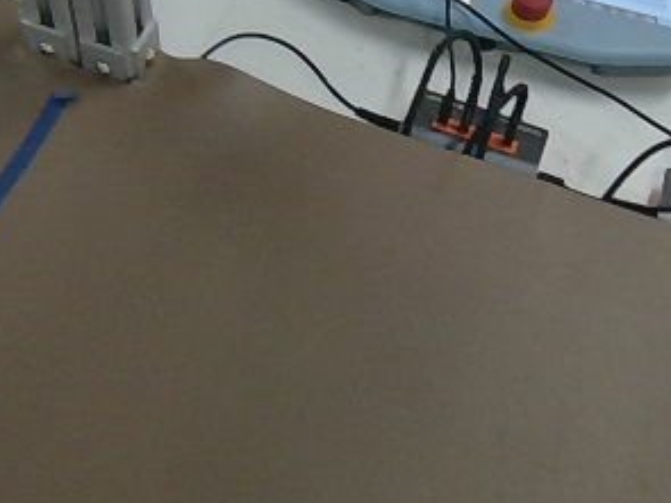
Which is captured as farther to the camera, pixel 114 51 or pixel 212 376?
pixel 114 51

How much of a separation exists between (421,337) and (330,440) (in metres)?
0.07

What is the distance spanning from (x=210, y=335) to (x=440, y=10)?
1.120 feet

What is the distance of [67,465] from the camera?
1.539 feet

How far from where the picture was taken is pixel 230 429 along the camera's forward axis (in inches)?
18.96

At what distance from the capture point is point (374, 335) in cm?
51.1

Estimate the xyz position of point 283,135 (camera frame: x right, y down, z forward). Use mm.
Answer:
(-28, -63, 572)

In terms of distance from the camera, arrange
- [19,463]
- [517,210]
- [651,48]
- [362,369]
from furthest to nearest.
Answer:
1. [651,48]
2. [517,210]
3. [362,369]
4. [19,463]

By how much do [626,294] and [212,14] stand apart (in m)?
0.38

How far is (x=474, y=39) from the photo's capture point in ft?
2.37

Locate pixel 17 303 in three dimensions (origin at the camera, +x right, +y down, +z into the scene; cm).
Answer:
(-14.9, 2.5, 50.9)

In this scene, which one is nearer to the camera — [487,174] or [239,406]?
[239,406]

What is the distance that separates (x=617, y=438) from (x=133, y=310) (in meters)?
0.24

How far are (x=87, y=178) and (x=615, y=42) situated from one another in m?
0.38

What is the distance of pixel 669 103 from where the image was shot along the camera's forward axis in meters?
0.74

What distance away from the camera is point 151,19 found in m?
0.57

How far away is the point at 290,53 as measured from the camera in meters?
0.74

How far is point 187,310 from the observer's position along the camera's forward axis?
51.3cm

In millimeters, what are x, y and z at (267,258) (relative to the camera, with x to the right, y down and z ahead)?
(-34, 3, 531)

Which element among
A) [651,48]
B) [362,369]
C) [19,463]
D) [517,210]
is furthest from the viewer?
[651,48]

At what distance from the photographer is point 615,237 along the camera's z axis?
548 millimetres

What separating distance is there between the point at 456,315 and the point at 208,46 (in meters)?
0.32

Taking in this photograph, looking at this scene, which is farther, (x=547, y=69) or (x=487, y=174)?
(x=547, y=69)
